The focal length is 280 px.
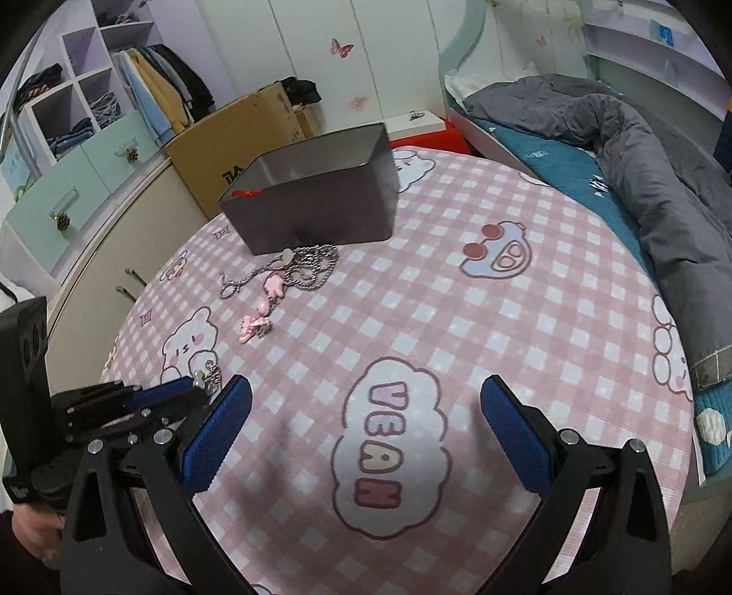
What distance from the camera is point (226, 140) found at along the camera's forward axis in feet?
2.556

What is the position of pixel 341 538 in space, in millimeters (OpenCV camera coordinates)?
(-12, 118, 101)

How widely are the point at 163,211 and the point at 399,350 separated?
1.015m

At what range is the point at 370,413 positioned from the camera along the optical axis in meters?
0.142

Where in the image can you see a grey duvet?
(640, 151)

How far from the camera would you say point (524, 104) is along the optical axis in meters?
0.869

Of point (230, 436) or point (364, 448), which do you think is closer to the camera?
point (230, 436)

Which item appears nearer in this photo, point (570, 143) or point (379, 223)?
point (379, 223)

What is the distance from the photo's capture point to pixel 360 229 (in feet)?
0.711

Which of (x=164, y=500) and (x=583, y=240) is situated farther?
(x=583, y=240)

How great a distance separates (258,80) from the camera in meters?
1.122

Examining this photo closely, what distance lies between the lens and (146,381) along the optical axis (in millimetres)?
200

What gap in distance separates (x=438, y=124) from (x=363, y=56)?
576 mm

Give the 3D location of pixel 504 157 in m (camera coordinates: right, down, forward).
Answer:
(0.542, -0.550, 0.908)

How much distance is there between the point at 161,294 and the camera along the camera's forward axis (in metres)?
0.280

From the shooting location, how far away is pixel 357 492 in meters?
0.116

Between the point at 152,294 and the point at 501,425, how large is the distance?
1.268 ft

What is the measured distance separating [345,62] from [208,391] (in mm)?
1628
